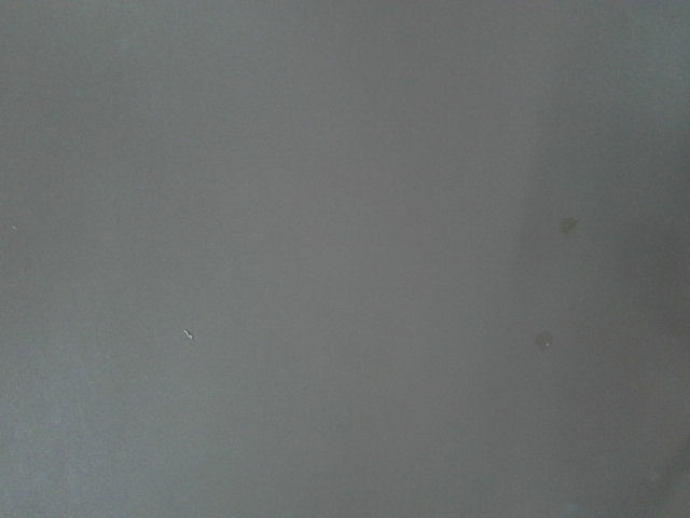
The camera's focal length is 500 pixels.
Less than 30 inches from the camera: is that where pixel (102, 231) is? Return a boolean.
True
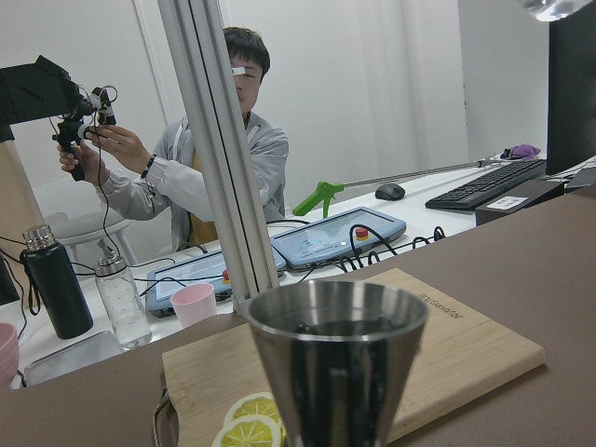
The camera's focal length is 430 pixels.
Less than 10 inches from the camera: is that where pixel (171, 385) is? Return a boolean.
False
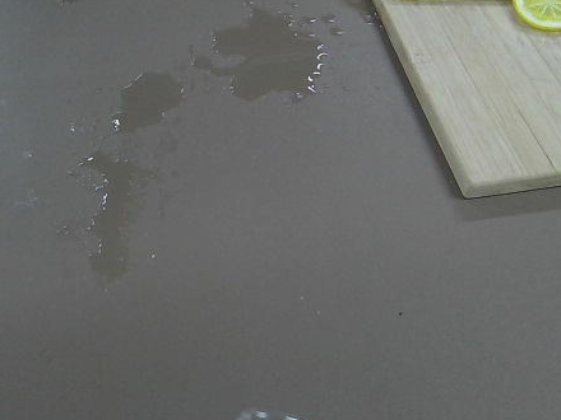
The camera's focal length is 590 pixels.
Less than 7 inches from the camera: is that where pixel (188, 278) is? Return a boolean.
False
